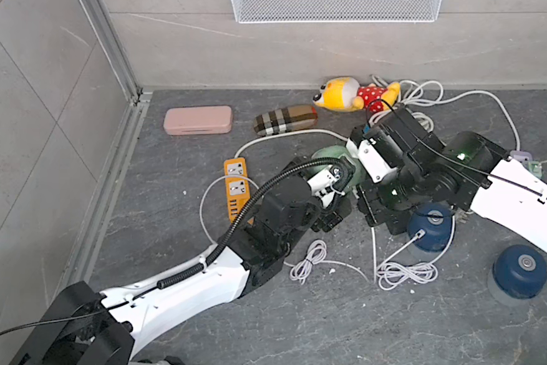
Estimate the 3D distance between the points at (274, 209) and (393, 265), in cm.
37.0
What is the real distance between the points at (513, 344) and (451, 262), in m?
0.18
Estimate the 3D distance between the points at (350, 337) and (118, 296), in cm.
49.2
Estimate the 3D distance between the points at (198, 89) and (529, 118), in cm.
87.8
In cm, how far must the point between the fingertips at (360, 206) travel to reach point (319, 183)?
8.5
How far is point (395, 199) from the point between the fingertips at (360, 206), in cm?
13.5
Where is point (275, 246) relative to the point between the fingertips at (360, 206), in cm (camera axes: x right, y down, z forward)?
-12.6, 3.5, -12.0
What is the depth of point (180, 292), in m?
0.51
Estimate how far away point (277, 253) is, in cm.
64.2
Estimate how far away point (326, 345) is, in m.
0.83
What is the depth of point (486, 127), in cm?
115.4
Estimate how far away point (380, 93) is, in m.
1.11
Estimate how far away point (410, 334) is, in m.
0.84
